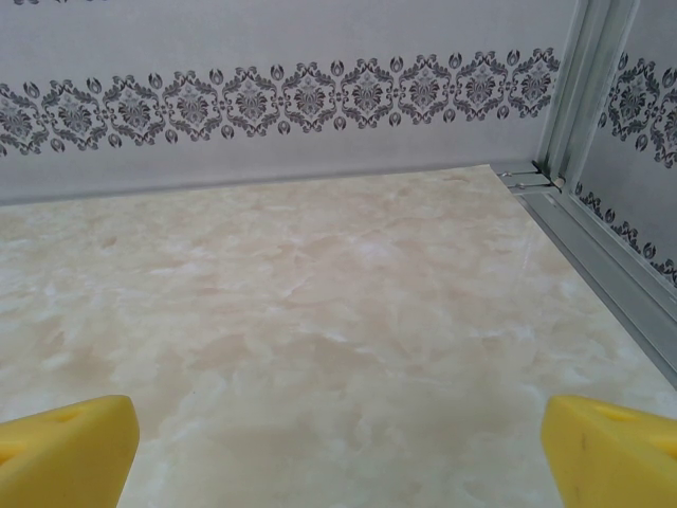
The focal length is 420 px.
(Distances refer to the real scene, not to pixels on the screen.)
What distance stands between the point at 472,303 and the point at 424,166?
0.688 ft

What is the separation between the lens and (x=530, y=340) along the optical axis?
264 millimetres

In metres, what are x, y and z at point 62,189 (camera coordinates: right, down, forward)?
(-0.301, -0.075, 0.449)

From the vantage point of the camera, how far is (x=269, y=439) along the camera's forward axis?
8.51 inches

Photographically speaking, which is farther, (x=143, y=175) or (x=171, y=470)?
(x=143, y=175)

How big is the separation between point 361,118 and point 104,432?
0.388 m

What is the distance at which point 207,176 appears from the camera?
0.452 metres

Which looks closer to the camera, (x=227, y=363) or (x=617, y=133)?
(x=227, y=363)

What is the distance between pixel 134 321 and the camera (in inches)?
11.21

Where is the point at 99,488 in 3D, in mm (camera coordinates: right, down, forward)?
(-47, 45, 80)

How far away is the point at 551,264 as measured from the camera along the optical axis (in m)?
0.318

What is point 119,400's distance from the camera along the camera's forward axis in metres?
0.087

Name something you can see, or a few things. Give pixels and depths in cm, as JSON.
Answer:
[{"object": "metal rail", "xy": [604, 266], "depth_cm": 33.5}]

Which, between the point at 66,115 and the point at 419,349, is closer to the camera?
the point at 419,349

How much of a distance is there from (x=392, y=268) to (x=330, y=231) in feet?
0.229

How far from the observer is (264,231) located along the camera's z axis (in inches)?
14.43

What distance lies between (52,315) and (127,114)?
21.8 cm

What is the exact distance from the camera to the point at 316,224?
37.0cm
